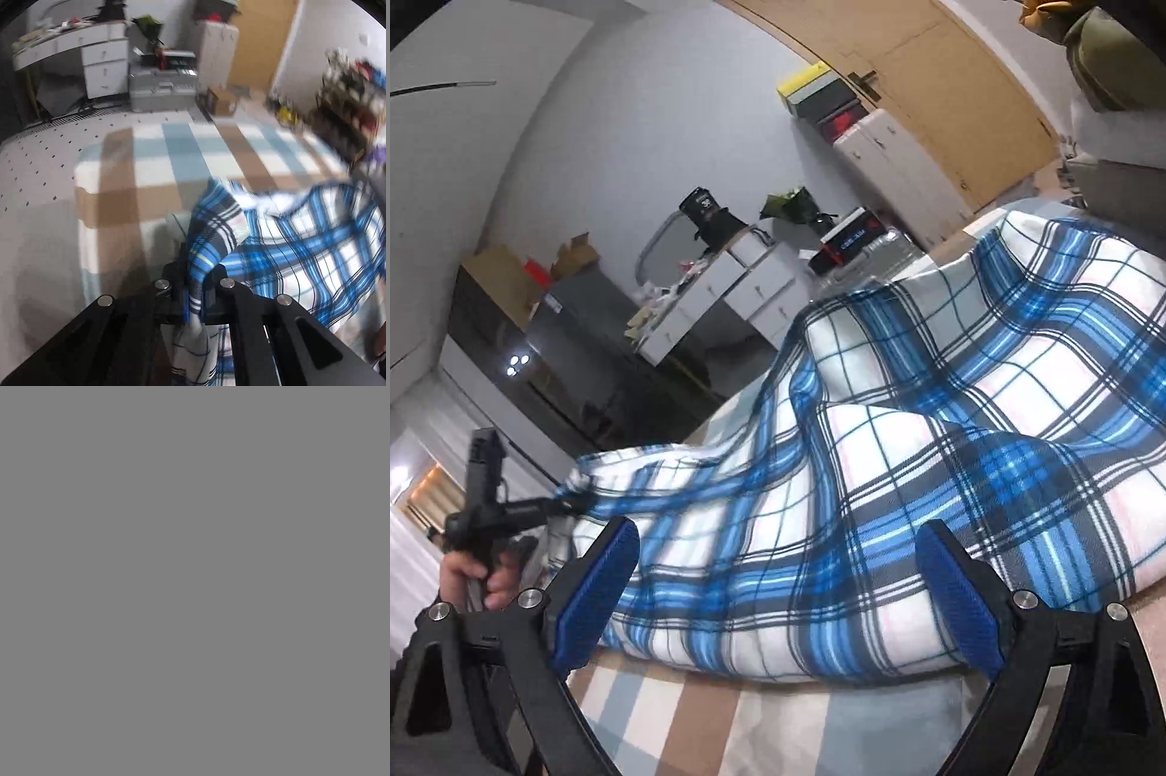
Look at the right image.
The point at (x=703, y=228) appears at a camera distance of 163.9 cm.
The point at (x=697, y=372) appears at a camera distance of 211.6 cm.
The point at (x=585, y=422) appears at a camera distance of 226.6 cm.
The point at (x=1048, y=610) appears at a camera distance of 5.8 cm.
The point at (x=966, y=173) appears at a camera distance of 152.0 cm.
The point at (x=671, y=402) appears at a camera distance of 207.6 cm.
